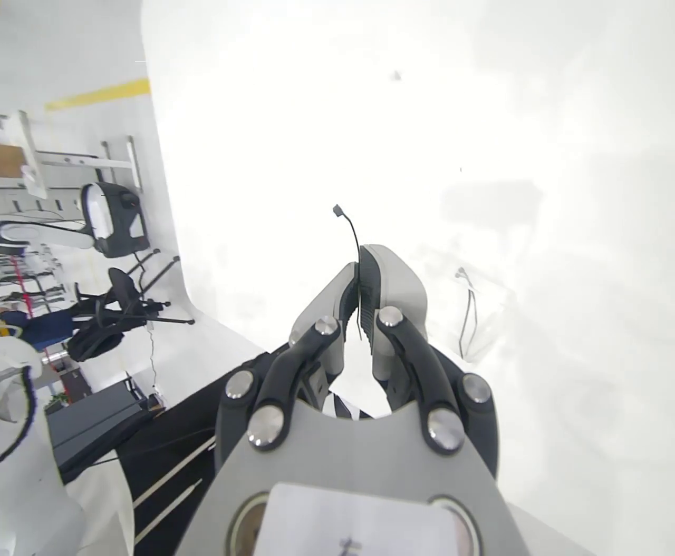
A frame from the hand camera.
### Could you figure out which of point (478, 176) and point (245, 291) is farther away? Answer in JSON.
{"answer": "point (245, 291)"}

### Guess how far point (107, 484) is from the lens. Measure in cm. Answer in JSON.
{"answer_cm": 54.3}

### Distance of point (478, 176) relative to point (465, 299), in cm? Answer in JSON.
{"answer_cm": 11.4}

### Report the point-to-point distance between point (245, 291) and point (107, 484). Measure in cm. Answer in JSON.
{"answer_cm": 60.8}

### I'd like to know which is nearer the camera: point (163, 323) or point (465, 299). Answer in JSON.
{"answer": "point (465, 299)"}

